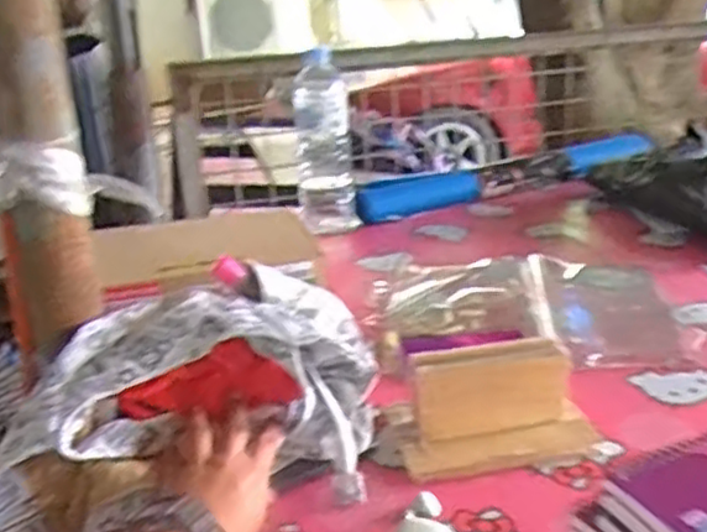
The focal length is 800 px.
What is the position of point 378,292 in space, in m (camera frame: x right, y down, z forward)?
(0.030, 0.031, 0.938)

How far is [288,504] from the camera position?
2.013 feet

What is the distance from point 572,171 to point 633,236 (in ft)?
0.912

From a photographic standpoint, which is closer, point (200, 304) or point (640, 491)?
point (640, 491)

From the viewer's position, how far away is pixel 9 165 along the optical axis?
1.999 feet

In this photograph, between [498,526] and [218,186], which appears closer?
[498,526]

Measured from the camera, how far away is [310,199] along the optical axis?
47.17 inches

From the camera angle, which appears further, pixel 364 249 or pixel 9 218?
pixel 364 249

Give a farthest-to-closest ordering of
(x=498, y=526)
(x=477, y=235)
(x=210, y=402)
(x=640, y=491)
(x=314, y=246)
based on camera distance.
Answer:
(x=477, y=235)
(x=314, y=246)
(x=210, y=402)
(x=498, y=526)
(x=640, y=491)

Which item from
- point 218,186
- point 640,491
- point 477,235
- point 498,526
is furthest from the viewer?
point 218,186

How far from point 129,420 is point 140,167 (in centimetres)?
74.4

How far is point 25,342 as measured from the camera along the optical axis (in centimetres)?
74.2

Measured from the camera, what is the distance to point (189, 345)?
63.3cm

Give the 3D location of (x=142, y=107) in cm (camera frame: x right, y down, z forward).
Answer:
(-31.0, -23.4, 118.5)

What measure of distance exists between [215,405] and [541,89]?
3.580 feet

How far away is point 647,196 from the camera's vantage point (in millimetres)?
1179

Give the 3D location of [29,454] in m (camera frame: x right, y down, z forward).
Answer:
(-0.225, 0.130, 0.564)

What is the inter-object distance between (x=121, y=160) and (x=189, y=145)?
0.129 meters

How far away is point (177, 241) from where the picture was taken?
43.01 inches

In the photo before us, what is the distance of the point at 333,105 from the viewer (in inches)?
44.43

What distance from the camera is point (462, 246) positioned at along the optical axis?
1.154 m

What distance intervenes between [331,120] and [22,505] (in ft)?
2.271

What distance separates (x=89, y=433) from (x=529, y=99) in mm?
1128
